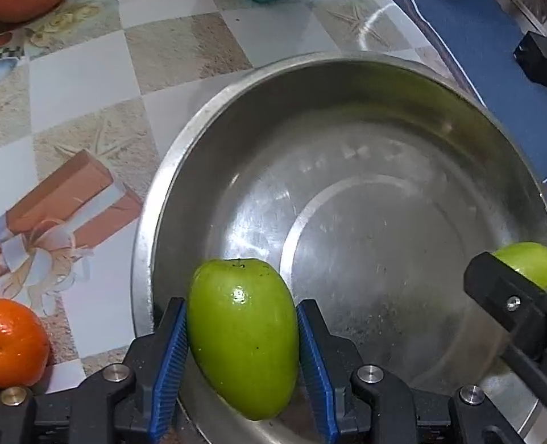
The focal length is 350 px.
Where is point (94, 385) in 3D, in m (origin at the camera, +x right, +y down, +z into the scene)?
(-0.040, 0.038, 0.066)

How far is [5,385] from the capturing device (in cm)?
10.1

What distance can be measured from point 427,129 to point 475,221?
0.064 meters

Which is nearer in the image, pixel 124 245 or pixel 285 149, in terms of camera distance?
pixel 124 245

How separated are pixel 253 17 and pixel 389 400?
9.15 inches

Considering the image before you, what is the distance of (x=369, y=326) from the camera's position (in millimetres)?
162

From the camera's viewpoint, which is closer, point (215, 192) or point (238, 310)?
point (238, 310)

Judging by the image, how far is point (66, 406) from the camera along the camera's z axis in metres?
0.063

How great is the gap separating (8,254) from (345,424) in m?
0.166

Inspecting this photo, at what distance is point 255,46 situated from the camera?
20.0 cm

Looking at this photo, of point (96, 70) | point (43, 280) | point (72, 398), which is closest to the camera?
point (72, 398)

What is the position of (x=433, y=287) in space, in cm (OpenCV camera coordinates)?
(8.8, 3.6, 17.5)

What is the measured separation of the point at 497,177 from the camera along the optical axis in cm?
18.8

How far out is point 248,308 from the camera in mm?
99

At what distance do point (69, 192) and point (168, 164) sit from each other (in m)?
0.063

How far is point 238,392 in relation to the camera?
0.318ft

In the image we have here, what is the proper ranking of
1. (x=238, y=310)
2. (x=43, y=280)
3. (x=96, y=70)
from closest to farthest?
(x=238, y=310) → (x=43, y=280) → (x=96, y=70)

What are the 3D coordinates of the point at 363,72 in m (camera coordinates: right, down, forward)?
(0.051, -0.081, 0.175)

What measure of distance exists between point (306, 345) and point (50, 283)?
0.122 meters

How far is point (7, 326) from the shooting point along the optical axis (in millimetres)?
104

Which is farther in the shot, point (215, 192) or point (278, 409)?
point (215, 192)

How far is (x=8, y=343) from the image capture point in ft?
0.333

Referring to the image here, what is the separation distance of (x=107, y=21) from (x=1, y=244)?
0.523ft
